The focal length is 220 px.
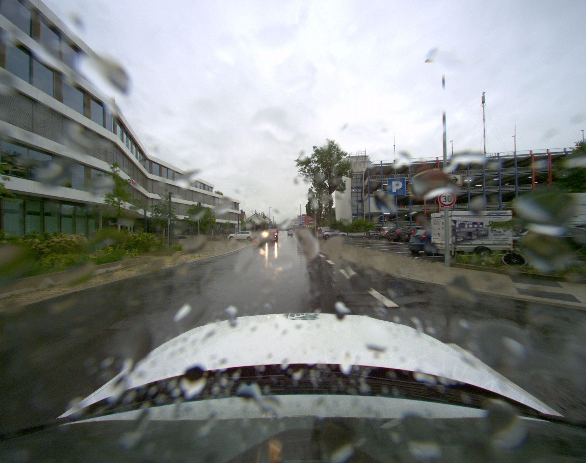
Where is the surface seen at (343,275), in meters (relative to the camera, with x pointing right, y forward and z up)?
(1.59, 7.53, -1.54)

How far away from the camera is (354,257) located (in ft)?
41.5

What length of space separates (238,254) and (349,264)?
24.1 ft

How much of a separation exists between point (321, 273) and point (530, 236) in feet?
22.3

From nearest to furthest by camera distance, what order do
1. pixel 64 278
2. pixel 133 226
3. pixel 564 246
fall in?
pixel 64 278 < pixel 564 246 < pixel 133 226

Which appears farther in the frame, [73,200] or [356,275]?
[73,200]

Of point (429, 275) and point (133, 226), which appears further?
point (133, 226)

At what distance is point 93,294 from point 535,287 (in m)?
13.1

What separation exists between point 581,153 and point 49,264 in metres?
63.2

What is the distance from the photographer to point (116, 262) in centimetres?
853

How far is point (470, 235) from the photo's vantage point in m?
8.97

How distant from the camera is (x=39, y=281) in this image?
230 inches

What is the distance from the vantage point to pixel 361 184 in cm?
5356

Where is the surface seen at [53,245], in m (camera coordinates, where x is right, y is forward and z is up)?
(-9.77, 8.78, -0.62)

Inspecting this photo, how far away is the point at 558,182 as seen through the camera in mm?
35354

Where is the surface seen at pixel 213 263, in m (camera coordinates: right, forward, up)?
(-3.86, 10.11, -1.53)

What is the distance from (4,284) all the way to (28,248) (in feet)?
12.2

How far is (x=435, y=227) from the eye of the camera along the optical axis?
10.4 m

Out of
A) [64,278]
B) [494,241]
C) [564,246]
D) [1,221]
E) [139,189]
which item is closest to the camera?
[64,278]

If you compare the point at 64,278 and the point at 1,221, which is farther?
the point at 1,221

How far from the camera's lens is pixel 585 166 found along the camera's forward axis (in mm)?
34156

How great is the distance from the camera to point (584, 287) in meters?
5.49

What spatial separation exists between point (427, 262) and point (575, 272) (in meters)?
3.91
